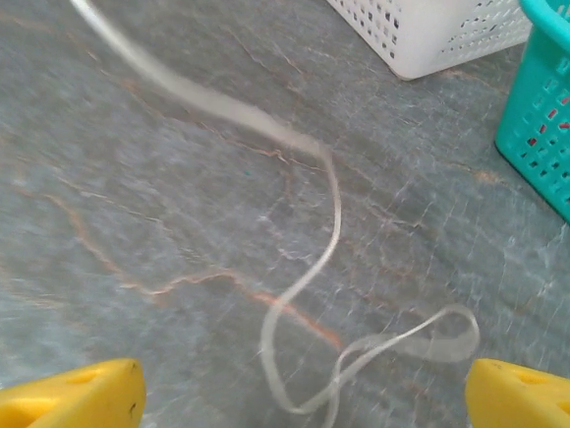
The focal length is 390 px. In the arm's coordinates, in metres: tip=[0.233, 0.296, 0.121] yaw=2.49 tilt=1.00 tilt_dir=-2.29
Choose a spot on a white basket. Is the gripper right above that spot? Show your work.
White basket: at (422, 36)
Spot straight below the gripper: (283, 419)
Error right in the image ≈ 0.088 m
Error up in the image ≈ 0.236 m
Image right, in the arm's axes = (cos(yaw), sin(yaw)) = (cos(2.49), sin(2.49)) = (-0.795, 0.606)
Image up, in the arm's axes = (-sin(yaw), cos(yaw)) = (-0.606, -0.795)
Move = error right × image right + error up × image up = 0.088 × (-0.795, 0.606) + 0.236 × (-0.606, -0.795) = (-0.213, -0.134) m
Target = tip + move = (0.233, 0.296) + (-0.213, -0.134) = (0.020, 0.162) m
Length of the move = √((-0.213)² + (-0.134)²) = 0.252 m
Lined up (within 0.02 m)? 0.252 ≥ 0.02, so no
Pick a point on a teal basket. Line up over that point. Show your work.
Teal basket: at (554, 137)
Spot straight below the gripper: (283, 419)
Error right in the image ≈ 0.158 m
Error up in the image ≈ 0.149 m
Image right, in the arm's axes = (cos(yaw), sin(yaw)) = (cos(2.49), sin(2.49)) = (-0.795, 0.606)
Image up, in the arm's axes = (-sin(yaw), cos(yaw)) = (-0.606, -0.795)
Move = error right × image right + error up × image up = 0.158 × (-0.795, 0.606) + 0.149 × (-0.606, -0.795) = (-0.216, -0.023) m
Target = tip + move = (0.233, 0.296) + (-0.216, -0.023) = (0.017, 0.273) m
Length of the move = √((-0.216)² + (-0.023)²) = 0.217 m
Lined up already (within 0.02 m)? 0.217 ≥ 0.02, so no
